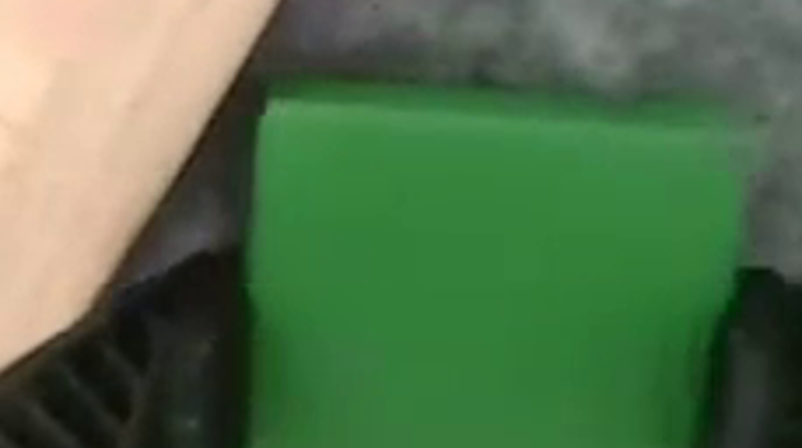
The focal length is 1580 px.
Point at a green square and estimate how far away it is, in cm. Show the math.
Location: (485, 274)
Edge pixels: (249, 315), (718, 341)
Size in pixels = sqrt((718 - 249)^2 + (341 - 315)^2) = 470 px
Actual size ≈ 3.5 cm
Depth = focal length * actual size / size in pixels = 1580 * 3.5 / 470 = 11.8 cm
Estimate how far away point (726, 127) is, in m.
0.116
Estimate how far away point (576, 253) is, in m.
0.116
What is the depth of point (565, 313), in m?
0.118
